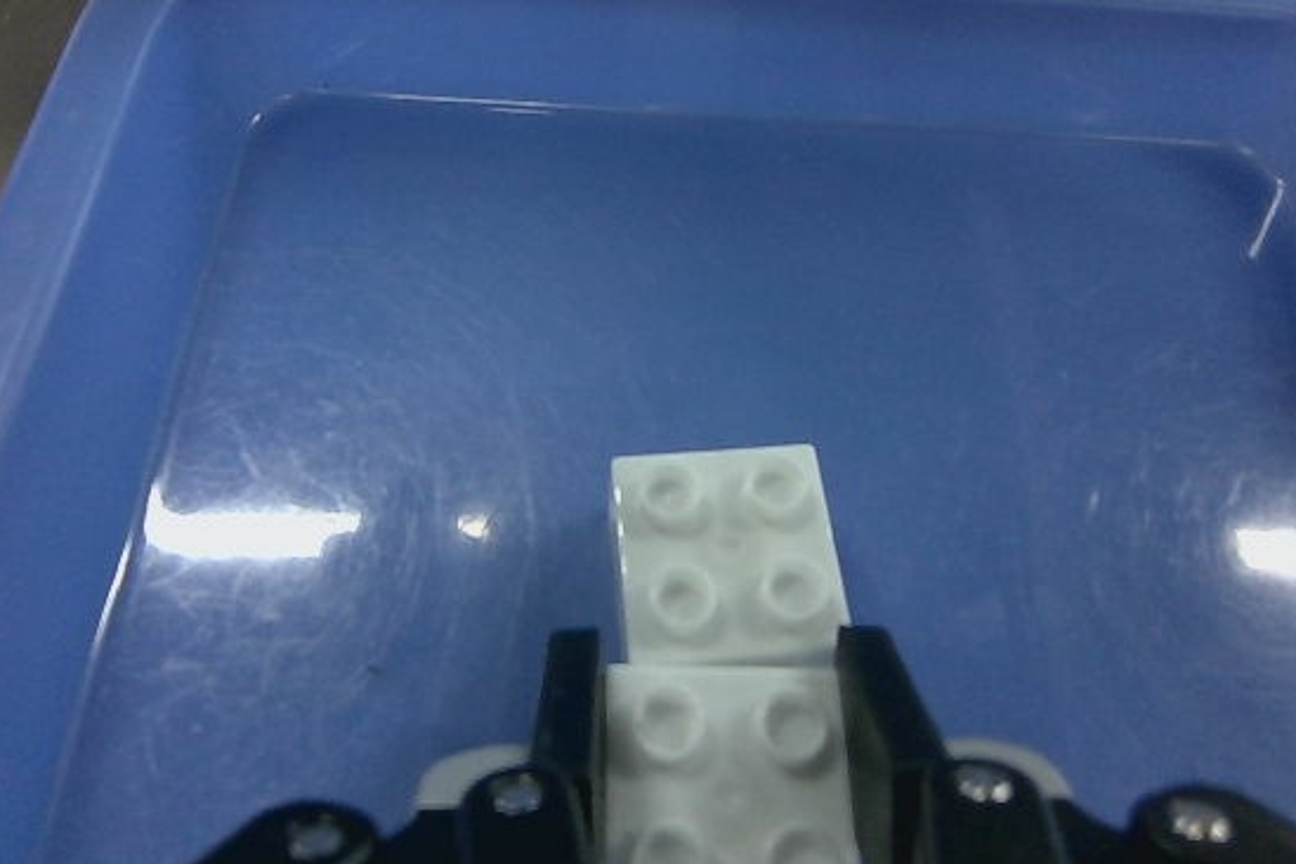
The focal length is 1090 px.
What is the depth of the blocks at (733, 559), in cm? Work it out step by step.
Actual size ≈ 3.2 cm
Endpoints: (620, 567), (837, 552)
Size in pixels = √((837 − 620)² + (567 − 552)²) = 218 px
Depth = focal length × actual size ÷ size in pixels = 1090 × 3.2 ÷ 218 = 16.0 cm
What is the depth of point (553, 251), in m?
0.213
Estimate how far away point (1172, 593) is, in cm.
18.1
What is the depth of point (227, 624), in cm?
17.0
